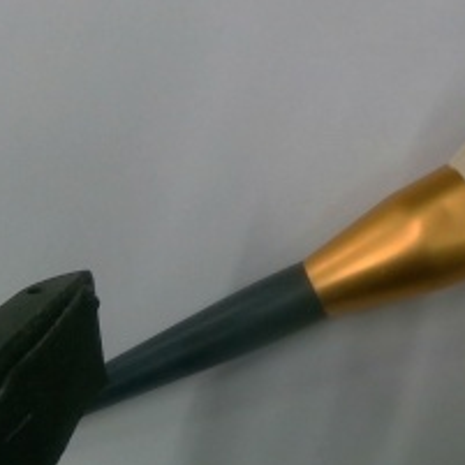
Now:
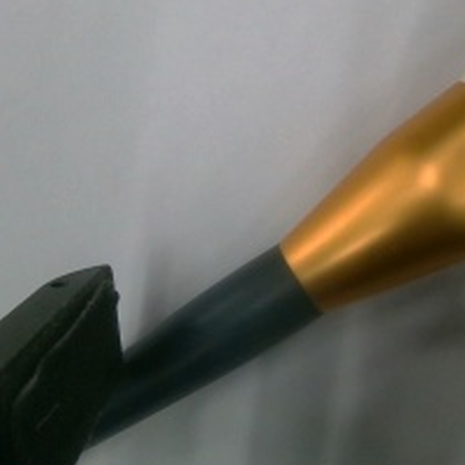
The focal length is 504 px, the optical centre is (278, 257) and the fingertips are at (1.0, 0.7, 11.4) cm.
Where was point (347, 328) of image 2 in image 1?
[345, 332]
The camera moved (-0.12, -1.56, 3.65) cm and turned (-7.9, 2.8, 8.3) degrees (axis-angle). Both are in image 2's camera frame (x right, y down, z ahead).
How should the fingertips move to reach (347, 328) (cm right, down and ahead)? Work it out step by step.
Same point in image 1: (345, 332)
Lens distortion: small
Corrected for the turn = (345, 332) rotated by (7.9, -2.8, -8.3) degrees = (325, 253)
Shift in y = 253 − 328 = -75 px
Pixels from centre = 253 − 257 = -4 px
Depth = (focal length × move down − pixels from centre × move ahead) ÷ shift = (504 × (-1.56) − (-4) × 3.65) ÷ (-75) = (-786.24 − (-14.6)) ÷ (-75) = -771.64 ÷ (-75) = 10.3 cm
Right of the camera = (x − centre x) × depth ÷ focal length = (347 − 278) × 10.3 ÷ 504 = 1.4 cm
Down from the camera = (y − centre y) × depth ÷ focal length = (328 − 257) × 10.3 ÷ 504 = 1.5 cm
From the fingertips = (right, down, depth) − fingertips = (1.4, 1.5, 10.3) − (1.0, 0.7, 11.4) = (0.4, 0.8, -1.1) cm
Between the fingers? yes
